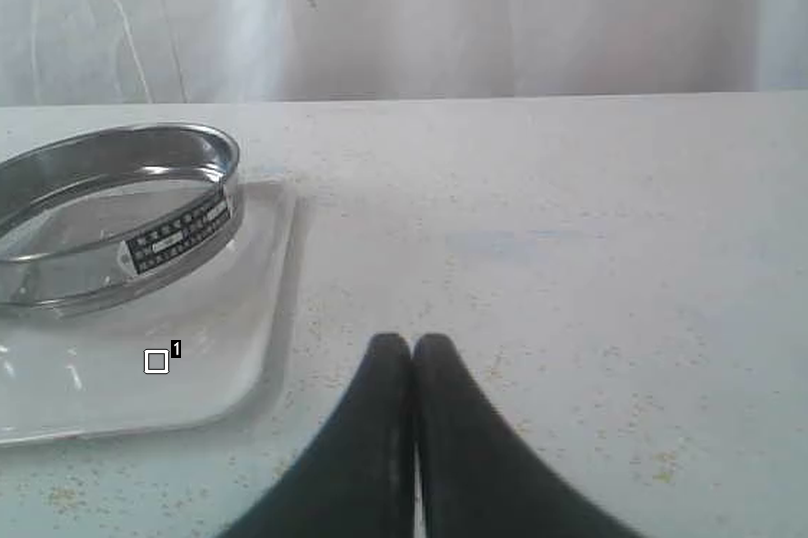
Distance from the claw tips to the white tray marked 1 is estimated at 0.330 metres.
